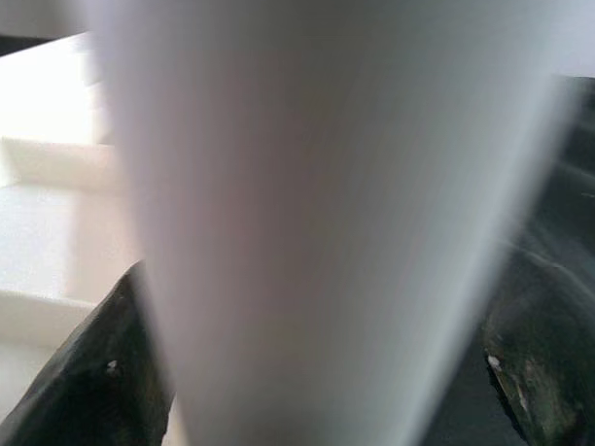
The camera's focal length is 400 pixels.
Prompt: Estimate the distance from the camera to point (90, 324). No need to be exact.
Response: Close to 7 cm.

Prompt: Can you tell how far point (144, 378) is from the camera? No need to be exact.
Response: Its depth is about 7 cm.

Prompt: How far off is point (144, 378) from point (21, 412)? No need to be exact.
Response: About 2 cm, straight-line.

Prompt: distance point (539, 307) and point (528, 259)
No need to be exact.
Response: Somewhere around 1 cm.

Prompt: What's the distance to point (21, 412) from the camera position? No need to be exact.
Response: Somewhere near 6 cm.

Prompt: please estimate depth for point (539, 307)
No need to be exact.
Response: I'd estimate 7 cm.

